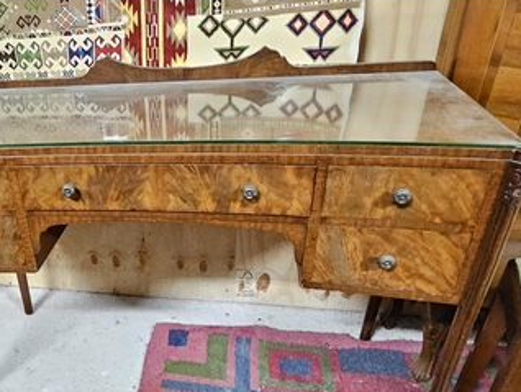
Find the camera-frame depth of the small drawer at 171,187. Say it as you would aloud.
One thousand eighteen millimetres
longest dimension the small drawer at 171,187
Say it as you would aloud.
Five hundred forty-one millimetres
